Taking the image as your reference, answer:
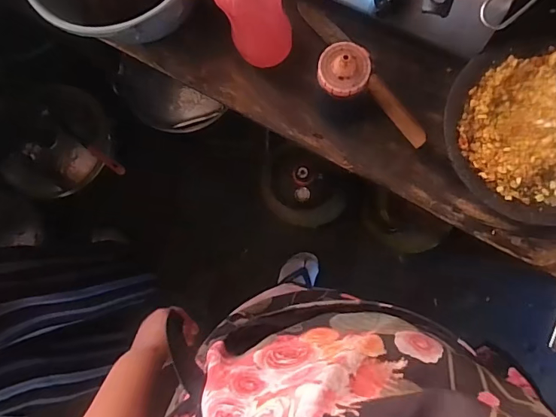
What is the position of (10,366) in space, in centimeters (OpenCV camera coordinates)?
(-55.1, 32.0, 97.1)

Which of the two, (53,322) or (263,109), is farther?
(53,322)

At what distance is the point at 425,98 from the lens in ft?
1.938

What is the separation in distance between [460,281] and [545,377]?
36.4cm

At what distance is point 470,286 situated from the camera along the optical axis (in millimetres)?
1259

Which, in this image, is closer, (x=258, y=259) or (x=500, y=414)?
(x=500, y=414)

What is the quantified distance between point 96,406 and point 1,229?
98.6 cm

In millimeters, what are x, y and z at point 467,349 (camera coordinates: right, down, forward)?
(160, 116, 366)

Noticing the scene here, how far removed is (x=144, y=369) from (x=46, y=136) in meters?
0.894

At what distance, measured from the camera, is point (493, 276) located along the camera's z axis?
1.237 metres

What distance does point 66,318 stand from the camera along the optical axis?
0.948m

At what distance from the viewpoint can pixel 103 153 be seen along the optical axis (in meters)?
1.208

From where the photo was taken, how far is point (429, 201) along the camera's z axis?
58.8cm

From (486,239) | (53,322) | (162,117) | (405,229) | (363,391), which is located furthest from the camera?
(162,117)

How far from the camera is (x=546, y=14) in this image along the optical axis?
57.6cm

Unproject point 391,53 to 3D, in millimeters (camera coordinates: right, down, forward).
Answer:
(163, -222, 593)

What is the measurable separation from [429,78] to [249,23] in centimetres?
26.7

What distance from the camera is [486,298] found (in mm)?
1255

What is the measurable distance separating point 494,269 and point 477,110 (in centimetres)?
83.5

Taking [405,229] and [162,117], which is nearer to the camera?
[405,229]

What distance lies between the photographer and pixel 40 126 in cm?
117.0

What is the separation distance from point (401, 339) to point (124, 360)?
33.8 centimetres

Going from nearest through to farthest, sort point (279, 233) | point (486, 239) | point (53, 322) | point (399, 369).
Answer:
point (399, 369) < point (486, 239) < point (53, 322) < point (279, 233)
